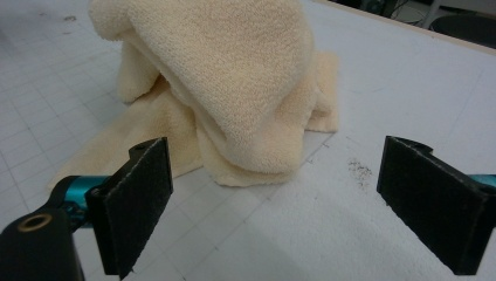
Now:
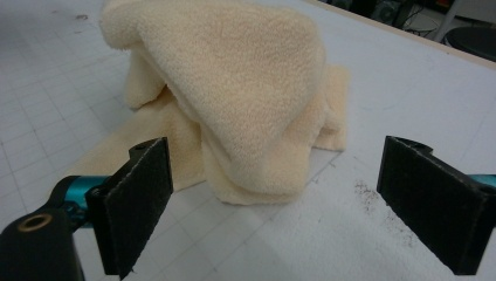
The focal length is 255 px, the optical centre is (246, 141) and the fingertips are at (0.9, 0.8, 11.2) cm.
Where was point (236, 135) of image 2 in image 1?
[229, 112]
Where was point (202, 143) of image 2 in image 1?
[197, 130]
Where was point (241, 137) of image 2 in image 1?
[235, 114]
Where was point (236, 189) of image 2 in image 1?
[233, 170]
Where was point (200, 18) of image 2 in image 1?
[189, 1]
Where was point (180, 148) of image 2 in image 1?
[176, 136]
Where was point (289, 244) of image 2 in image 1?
[287, 221]
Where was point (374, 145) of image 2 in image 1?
[366, 125]
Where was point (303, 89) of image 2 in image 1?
[292, 67]
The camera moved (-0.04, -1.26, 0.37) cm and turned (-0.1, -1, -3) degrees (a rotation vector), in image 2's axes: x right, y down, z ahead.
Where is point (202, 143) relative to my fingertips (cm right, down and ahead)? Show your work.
Match in image 1: (197, 130)
Lens distortion: small
Corrected for the turn = (197, 130) rotated by (0.1, 1, 3) degrees = (202, 127)
Shift in y = 127 − 143 = -16 px
Pixels from centre = 127 − 141 = -14 px
Depth = (focal length × move down − pixels from centre × move ahead) / shift = (255 × (-1.26) − (-14) × 0.37) / (-16) = (-321.3 − (-5.18)) / (-16) = -316.12 / (-16) = 19.8 cm
Right of the camera = (x − centre x) × depth / focal length = (202 − 246) × 19.8 / 255 = -3.4 cm
Down from the camera = (y − centre y) × depth / focal length = (143 − 141) × 19.8 / 255 = 0.2 cm
From the fingertips = (right, down, depth) − fingertips = (-3.4, 0.2, 19.8) − (0.9, 0.8, 11.2) = (-4.3, -0.6, 8.6) cm
If I closed now, would that point be between the fingertips? no
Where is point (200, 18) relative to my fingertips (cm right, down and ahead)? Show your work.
Match in image 1: (189, 1)
Lens distortion: small
Corrected for the turn = (189, 1) rotated by (0.1, 1, 3) degrees = (201, -2)
Shift in y = -2 − 18 = -20 px
Pixels from centre = -2 − 141 = -143 px
Depth = (focal length × move down − pixels from centre × move ahead) / shift = (255 × (-1.26) − (-143) × 0.37) / (-20) = (-321.3 − (-52.91)) / (-20) = -268.39 / (-20) = 13.4 cm
Right of the camera = (x − centre x) × depth / focal length = (200 − 246) × 13.4 / 255 = -2.4 cm
Down from the camera = (y − centre y) × depth / focal length = (18 − 141) × 13.4 / 255 = -6.5 cm
From the fingertips = (right, down, depth) − fingertips = (-2.4, -6.5, 13.4) − (0.9, 0.8, 11.2) = (-3.3, -7.3, 2.2) cm
If I closed now, would that point be between the fingertips? no
